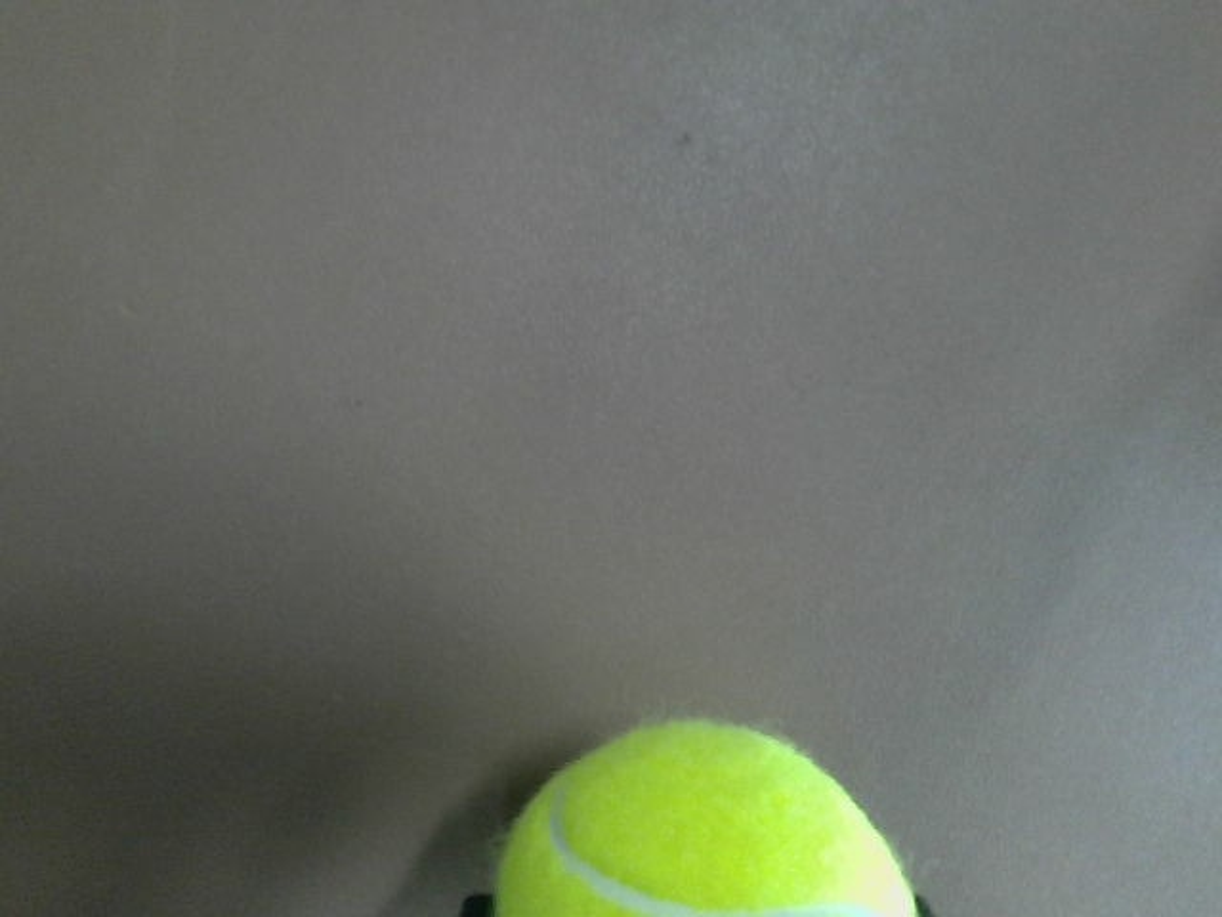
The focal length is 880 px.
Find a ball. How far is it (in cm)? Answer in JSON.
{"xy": [690, 816], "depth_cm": 13.8}
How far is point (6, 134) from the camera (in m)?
0.152
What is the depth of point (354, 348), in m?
0.164
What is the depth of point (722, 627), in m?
0.177
